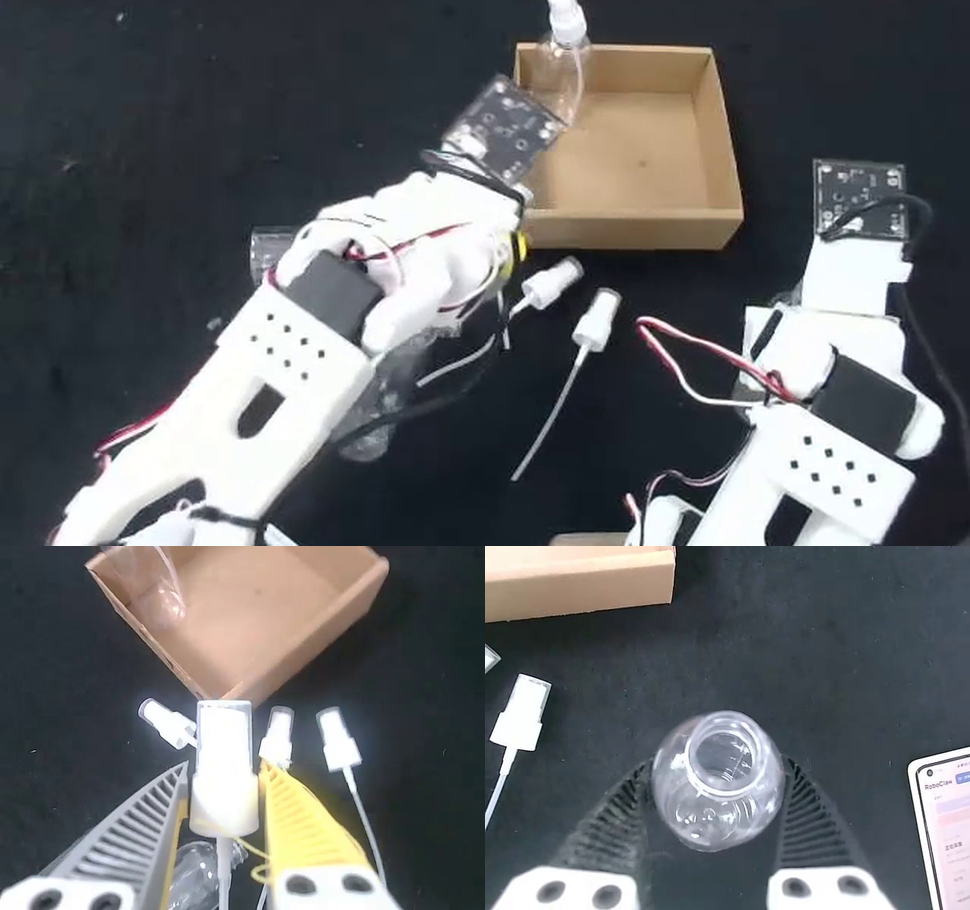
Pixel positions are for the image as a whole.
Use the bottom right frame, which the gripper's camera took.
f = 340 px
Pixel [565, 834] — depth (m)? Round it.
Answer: 0.21
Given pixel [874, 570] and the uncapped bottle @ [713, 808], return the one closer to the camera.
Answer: uncapped bottle @ [713, 808]
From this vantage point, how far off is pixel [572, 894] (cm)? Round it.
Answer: 7
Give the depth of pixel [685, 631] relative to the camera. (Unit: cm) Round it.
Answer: 23
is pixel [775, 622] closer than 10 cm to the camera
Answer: nope
